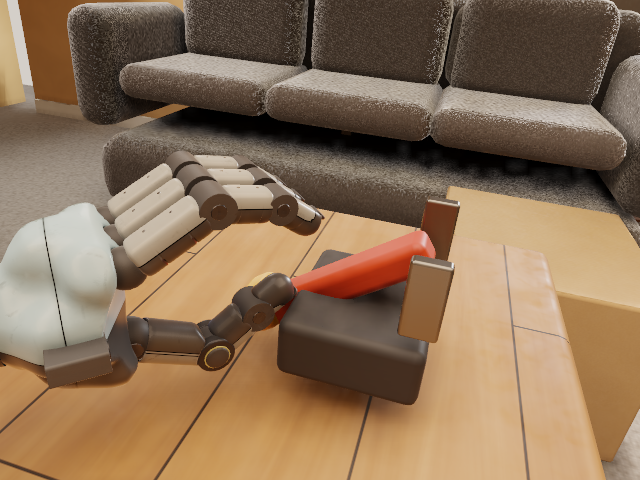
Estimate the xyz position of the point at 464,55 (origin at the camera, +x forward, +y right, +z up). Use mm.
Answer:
(2312, 677, 864)

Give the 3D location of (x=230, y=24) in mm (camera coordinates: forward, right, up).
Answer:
(2537, -460, 1108)

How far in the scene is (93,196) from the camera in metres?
2.56

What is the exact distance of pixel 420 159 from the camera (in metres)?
2.39

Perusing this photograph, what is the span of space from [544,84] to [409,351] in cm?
228.2

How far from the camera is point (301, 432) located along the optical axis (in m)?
0.37

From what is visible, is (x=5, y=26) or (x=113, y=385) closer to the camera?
(x=113, y=385)

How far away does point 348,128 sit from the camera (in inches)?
81.38

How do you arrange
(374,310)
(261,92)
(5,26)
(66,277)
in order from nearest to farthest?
(66,277) → (374,310) → (261,92) → (5,26)

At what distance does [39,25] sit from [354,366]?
413.2cm

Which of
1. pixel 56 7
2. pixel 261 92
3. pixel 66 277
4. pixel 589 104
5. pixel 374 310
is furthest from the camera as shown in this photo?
pixel 56 7

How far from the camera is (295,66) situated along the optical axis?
2.59 metres

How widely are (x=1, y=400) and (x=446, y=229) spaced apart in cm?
37.0

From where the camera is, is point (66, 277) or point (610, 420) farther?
point (610, 420)

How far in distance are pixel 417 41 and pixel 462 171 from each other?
25.68 inches

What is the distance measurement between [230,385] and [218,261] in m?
0.20

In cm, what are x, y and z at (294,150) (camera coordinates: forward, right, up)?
(235.0, -12.1, 42.6)

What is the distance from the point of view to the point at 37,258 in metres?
0.27

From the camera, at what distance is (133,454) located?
1.107 ft

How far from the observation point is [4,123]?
139.02 inches

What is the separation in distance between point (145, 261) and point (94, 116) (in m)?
2.38

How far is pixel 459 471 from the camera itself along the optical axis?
34.7 cm
